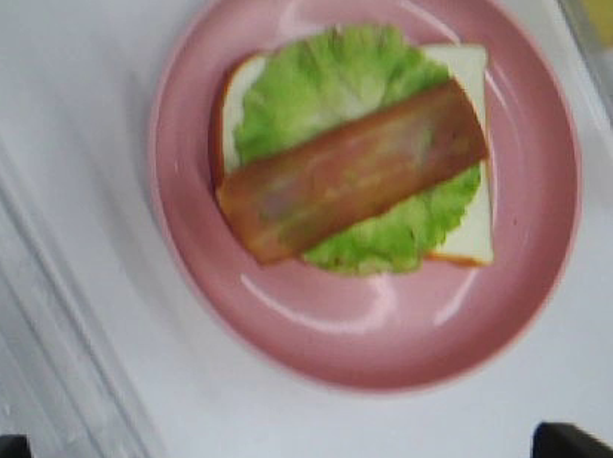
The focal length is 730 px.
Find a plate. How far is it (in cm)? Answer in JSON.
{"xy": [417, 328], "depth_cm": 35.6}
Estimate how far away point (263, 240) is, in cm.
31.0
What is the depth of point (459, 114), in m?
0.333
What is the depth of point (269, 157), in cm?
31.1
